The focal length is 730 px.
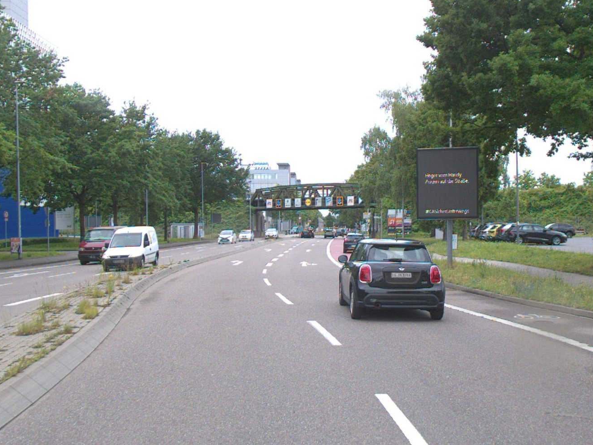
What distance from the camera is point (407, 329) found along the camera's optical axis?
11.8 metres

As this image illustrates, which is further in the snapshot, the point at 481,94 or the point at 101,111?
the point at 101,111

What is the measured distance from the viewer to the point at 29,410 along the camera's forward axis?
6.37m

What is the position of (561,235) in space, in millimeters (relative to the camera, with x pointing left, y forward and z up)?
(-18553, 50088, -839)

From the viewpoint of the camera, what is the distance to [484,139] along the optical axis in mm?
29734

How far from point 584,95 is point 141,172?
5751 cm

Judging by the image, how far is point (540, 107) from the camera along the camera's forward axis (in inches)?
898

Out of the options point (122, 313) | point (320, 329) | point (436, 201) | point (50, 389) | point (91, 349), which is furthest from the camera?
point (436, 201)

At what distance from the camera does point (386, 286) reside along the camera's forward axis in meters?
12.2

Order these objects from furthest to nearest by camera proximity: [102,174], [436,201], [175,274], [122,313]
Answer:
1. [102,174]
2. [436,201]
3. [175,274]
4. [122,313]

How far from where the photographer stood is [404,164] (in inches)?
2450

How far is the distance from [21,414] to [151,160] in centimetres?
6590

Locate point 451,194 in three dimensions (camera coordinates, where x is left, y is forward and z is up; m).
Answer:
(-6.19, 28.69, 1.06)

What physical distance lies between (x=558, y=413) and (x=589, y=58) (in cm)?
1711

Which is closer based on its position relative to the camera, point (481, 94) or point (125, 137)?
point (481, 94)

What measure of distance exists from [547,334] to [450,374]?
3.85m

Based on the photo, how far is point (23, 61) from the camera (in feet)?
162

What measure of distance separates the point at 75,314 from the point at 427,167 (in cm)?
1914

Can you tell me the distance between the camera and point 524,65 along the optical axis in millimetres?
20422

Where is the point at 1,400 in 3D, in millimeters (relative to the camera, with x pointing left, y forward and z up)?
(2429, 6141, -1397)

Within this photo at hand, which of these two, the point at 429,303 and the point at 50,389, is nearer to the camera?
the point at 50,389

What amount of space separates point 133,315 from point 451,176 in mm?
17992

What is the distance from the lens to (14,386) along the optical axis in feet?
21.6
